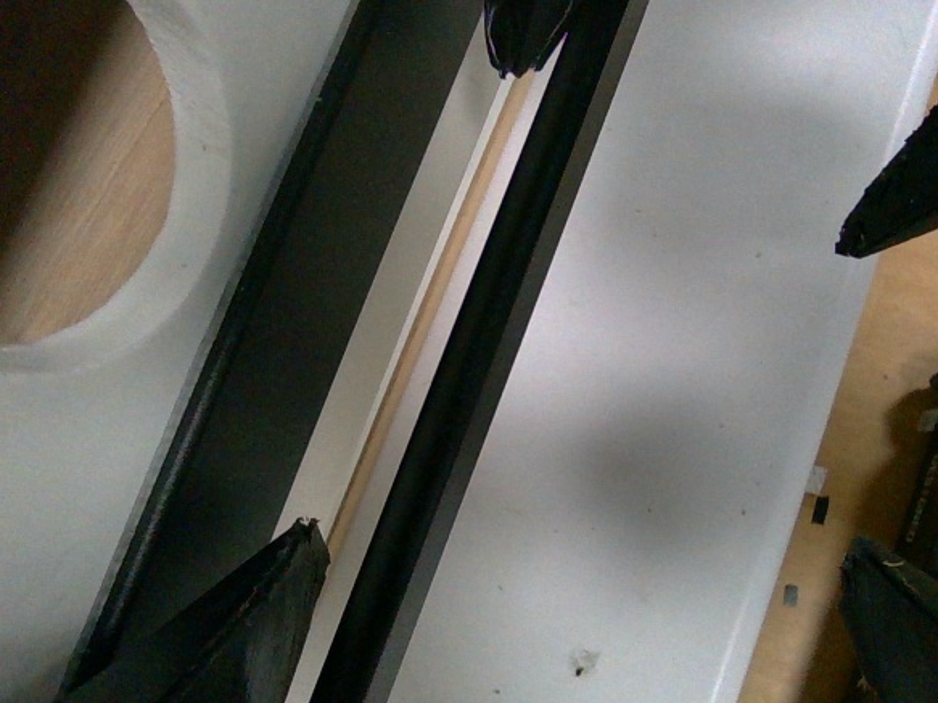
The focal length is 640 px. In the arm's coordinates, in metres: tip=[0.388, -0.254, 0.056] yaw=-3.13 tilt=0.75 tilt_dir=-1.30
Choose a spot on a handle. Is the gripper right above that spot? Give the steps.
Handle: at (485, 356)
Where the gripper would land: (623, 529)
Error right in the image ≈ -0.010 m
Error up in the image ≈ 0.024 m
Image right, in the arm's axes = (cos(yaw), sin(yaw)) = (cos(-3.13), sin(-3.13)) = (-1.000, -0.012)
Image up, in the arm's axes = (-sin(yaw), cos(yaw)) = (0.012, -1.000)
Move = error right × image right + error up × image up = -0.010 × (-1.000, -0.012) + 0.024 × (0.012, -1.000) = (0.010, -0.024) m
New position = tip + move = (0.388, -0.254) + (0.010, -0.024) = (0.398, -0.278) m
Length of the move = √(0.010² + (-0.024)²) = 0.026 m
Lined up (within 0.02 m)? 0.026 ≥ 0.02, so no
